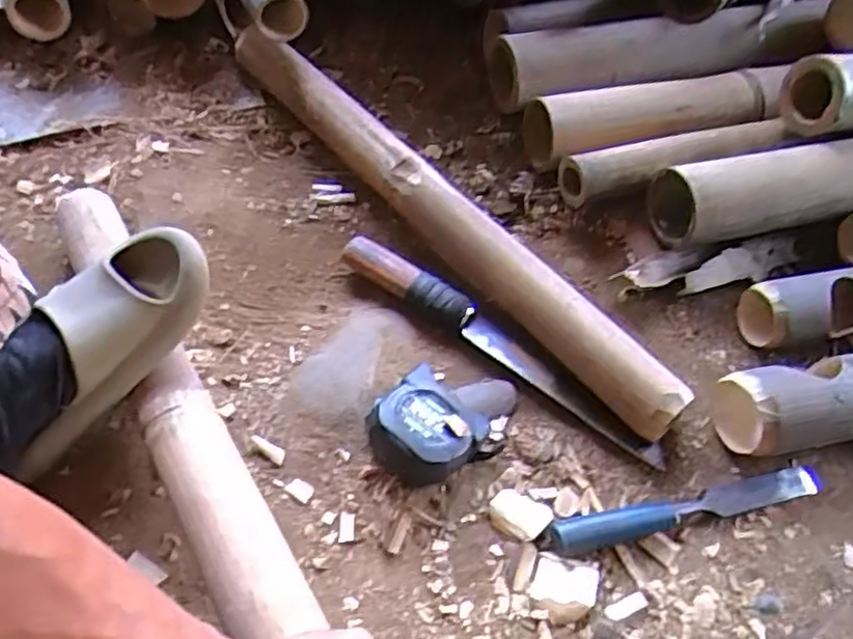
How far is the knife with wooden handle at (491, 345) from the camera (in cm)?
63.6
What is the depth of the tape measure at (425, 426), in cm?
56.4
